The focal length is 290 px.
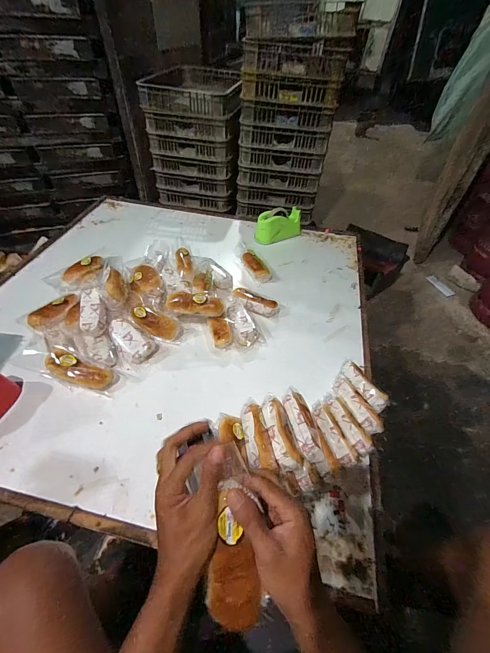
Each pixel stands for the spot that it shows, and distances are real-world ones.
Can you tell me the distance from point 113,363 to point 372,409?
63.6cm

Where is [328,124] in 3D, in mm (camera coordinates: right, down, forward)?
(341, -828, 1207)

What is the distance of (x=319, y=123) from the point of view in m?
1.203

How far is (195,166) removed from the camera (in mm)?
1432

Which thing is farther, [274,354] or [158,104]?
[158,104]

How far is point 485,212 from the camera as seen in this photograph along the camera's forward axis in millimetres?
1404

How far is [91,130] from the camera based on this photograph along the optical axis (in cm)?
138.5

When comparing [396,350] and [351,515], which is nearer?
[351,515]

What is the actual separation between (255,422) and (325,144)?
1232 millimetres

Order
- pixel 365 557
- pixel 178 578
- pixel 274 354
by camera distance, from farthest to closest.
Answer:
pixel 274 354 → pixel 365 557 → pixel 178 578

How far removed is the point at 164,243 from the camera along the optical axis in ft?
3.597

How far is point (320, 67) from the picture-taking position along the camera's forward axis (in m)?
1.075

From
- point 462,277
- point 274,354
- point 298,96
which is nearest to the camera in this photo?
point 274,354

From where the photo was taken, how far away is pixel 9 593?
0.313 metres

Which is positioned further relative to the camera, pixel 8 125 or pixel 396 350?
pixel 8 125

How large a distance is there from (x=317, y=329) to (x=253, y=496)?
62.2 centimetres

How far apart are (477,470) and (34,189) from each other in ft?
7.208

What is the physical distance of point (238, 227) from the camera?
1244 mm

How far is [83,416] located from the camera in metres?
0.693

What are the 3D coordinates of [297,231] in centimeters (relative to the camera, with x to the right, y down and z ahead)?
(21.7, -39.3, 121.7)

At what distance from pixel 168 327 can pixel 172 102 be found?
3.531ft

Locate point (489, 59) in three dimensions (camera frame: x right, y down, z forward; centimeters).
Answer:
(124.4, -135.6, 149.5)

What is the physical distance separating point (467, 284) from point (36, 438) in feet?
5.796
